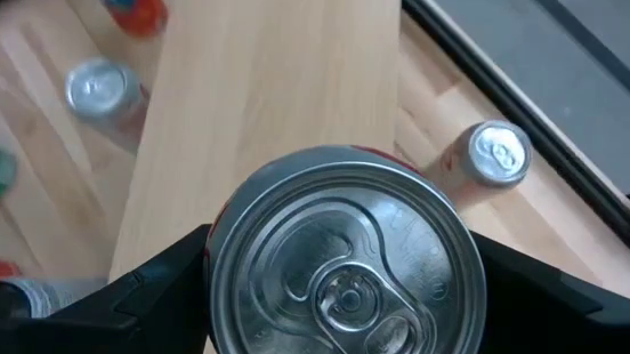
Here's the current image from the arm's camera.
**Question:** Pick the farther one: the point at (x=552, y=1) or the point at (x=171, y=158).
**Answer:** point at (x=552, y=1)

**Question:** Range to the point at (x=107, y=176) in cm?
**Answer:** 42.5

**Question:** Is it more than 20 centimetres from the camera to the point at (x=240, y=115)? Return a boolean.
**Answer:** True

